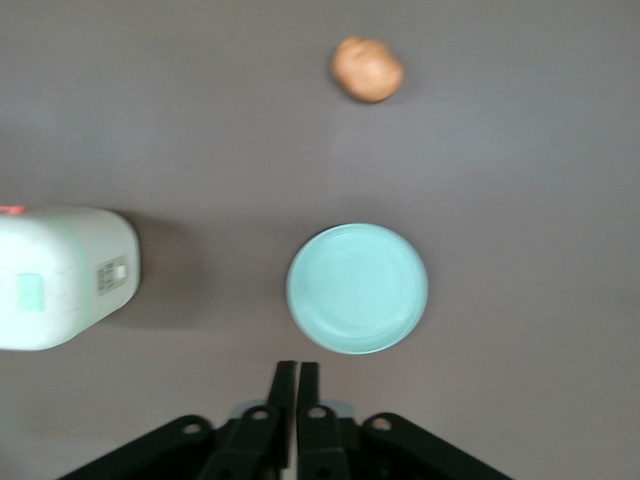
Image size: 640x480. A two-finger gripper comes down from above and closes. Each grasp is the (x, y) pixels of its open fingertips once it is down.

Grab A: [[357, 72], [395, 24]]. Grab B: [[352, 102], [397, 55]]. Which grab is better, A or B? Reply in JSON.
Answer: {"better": "B", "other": "finger_hits_object"}

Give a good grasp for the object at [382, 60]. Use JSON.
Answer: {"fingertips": [[343, 97], [389, 46]]}

